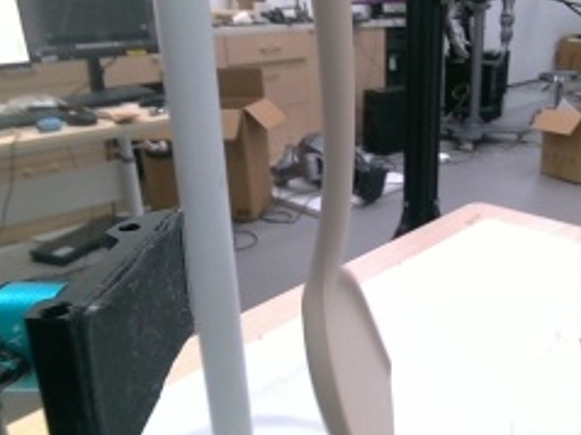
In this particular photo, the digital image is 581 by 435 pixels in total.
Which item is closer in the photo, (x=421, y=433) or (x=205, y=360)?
(x=205, y=360)

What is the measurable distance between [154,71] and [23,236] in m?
0.956

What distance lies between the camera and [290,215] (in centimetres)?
251.9

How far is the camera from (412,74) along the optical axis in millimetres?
1465

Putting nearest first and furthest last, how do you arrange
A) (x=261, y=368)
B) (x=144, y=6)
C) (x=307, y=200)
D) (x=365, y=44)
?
(x=261, y=368), (x=144, y=6), (x=307, y=200), (x=365, y=44)

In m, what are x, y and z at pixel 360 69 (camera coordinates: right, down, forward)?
(0.480, -1.002, 3.529)

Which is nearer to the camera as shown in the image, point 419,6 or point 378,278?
point 378,278

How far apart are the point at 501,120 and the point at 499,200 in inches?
60.59

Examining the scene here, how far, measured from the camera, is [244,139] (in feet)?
7.640

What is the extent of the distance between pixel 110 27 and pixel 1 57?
0.413 meters

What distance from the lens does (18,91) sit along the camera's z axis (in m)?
2.340

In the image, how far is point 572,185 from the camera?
2.700m

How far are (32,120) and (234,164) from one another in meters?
0.983

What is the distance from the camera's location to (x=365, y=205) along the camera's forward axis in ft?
8.413

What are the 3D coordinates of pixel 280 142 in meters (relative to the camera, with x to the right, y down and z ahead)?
(-0.051, -0.445, 3.132)

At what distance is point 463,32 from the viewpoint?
11.717ft

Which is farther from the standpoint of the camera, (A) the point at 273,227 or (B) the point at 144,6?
(A) the point at 273,227

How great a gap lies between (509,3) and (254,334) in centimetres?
365.4

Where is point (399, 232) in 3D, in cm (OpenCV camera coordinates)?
(34.2, 4.5, 162.2)

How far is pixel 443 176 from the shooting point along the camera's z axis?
2.967 m

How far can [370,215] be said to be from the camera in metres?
2.451

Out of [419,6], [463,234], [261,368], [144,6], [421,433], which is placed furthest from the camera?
[144,6]

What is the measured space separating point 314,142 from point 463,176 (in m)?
0.902
